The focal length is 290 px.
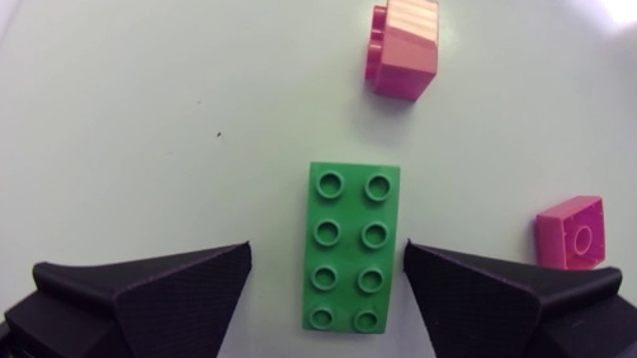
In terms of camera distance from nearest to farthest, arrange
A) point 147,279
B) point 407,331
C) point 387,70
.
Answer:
point 147,279 → point 387,70 → point 407,331

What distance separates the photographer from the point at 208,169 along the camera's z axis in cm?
12.3

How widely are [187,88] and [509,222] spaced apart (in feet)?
0.537

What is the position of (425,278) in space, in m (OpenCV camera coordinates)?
(0.038, 0.036, 0.093)

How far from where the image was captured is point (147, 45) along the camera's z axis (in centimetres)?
13.0

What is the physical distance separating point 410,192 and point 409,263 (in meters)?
0.029

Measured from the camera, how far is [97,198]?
13.1cm

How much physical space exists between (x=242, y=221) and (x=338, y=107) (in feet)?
0.207

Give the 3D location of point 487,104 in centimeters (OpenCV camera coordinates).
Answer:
(7.6, -3.3, 11.0)

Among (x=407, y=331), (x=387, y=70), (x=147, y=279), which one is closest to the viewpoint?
(x=147, y=279)

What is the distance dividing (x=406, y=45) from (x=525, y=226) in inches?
3.80

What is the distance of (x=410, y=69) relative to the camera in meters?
0.085

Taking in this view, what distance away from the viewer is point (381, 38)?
9.2 centimetres

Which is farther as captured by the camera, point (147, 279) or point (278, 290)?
point (278, 290)

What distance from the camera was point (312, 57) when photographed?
0.391ft

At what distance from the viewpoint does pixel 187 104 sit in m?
0.125

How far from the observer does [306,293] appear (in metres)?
0.097

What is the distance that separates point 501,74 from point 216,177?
5.55 inches

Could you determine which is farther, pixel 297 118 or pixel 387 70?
pixel 297 118

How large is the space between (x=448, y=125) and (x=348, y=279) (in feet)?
0.247

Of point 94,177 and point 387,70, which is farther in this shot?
point 94,177

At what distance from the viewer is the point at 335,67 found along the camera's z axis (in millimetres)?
118

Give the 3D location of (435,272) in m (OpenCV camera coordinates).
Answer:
(0.038, 0.031, 0.085)
